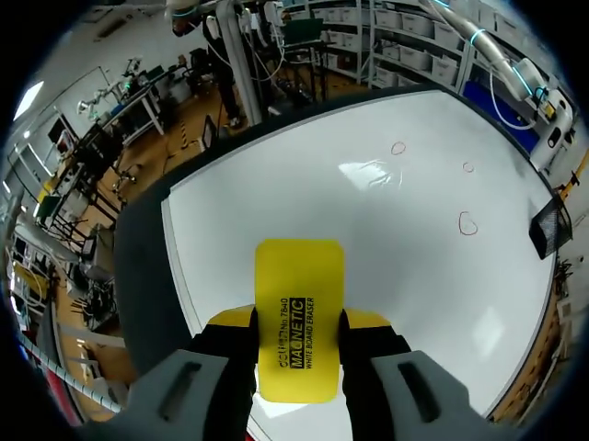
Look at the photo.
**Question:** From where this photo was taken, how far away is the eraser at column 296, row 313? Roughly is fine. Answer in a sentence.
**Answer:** Measured from the camera, the eraser at column 296, row 313 is 9 centimetres away.

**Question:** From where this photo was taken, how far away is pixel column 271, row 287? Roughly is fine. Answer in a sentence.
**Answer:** Measured from the camera, pixel column 271, row 287 is 9 centimetres away.

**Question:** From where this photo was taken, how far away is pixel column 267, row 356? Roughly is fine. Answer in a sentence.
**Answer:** Measured from the camera, pixel column 267, row 356 is 8 centimetres away.

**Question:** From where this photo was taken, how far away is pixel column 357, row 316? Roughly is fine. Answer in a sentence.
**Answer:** Measured from the camera, pixel column 357, row 316 is 9 centimetres away.

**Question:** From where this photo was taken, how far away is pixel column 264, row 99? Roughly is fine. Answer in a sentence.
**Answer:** Measured from the camera, pixel column 264, row 99 is 118 centimetres away.

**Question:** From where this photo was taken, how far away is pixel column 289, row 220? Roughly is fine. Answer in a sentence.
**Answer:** Measured from the camera, pixel column 289, row 220 is 22 centimetres away.

